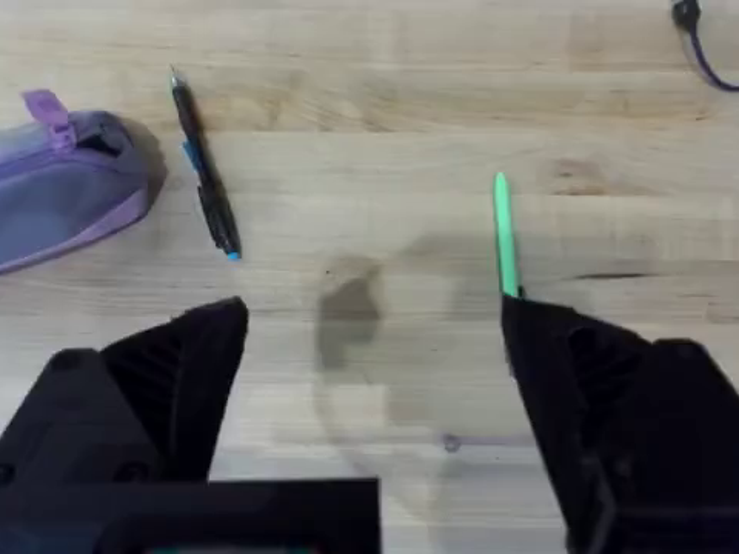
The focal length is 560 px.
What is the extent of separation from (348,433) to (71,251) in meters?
0.241

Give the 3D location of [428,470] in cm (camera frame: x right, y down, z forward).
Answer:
(4.2, 13.7, 40.1)

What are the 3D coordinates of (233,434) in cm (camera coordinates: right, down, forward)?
(-9.8, 11.3, 40.5)

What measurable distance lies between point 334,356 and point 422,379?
2.55 inches

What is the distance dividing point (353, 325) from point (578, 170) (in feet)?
0.645

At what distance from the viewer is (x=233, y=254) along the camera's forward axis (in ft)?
1.315

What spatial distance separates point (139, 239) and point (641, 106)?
37.6cm

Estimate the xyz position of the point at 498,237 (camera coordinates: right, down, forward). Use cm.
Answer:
(9.2, -2.8, 40.3)

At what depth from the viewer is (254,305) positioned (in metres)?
0.407

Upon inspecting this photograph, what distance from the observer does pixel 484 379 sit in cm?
40.2

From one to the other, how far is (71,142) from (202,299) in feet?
0.448

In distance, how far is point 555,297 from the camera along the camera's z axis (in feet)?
1.318

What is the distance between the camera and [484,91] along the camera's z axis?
1.335 feet

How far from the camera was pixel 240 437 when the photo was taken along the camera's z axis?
15.96 inches

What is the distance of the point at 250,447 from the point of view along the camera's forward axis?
15.94 inches

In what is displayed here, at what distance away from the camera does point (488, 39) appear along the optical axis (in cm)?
40.8

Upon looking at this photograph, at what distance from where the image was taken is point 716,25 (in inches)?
15.90

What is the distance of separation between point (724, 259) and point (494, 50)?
0.729 ft
